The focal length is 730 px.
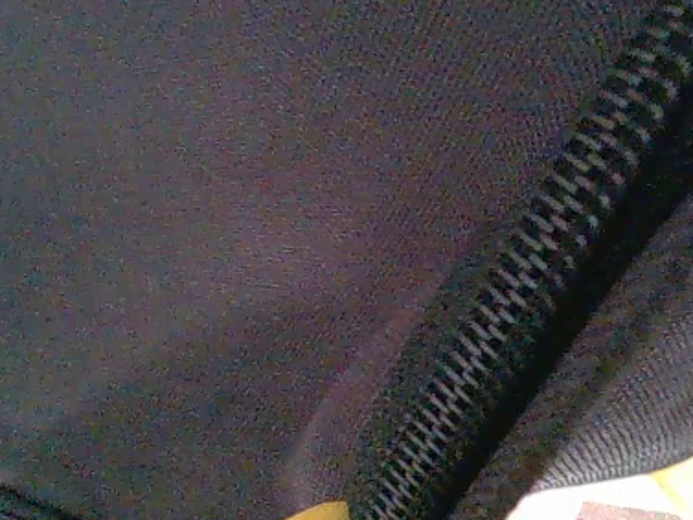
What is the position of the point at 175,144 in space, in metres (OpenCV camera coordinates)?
(-0.046, -0.031, 0.196)

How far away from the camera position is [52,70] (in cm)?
20.7

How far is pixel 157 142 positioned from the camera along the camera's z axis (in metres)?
0.199

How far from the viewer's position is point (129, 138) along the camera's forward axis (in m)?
0.202

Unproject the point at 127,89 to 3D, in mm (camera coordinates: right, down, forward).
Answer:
(-59, -46, 198)

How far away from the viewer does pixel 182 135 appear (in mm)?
194

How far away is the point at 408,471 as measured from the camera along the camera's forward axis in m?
0.071

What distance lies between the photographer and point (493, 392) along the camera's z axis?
0.071m

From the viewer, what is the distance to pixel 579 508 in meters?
0.252

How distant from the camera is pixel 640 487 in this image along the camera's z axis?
0.235m

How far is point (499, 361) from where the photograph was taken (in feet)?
0.232
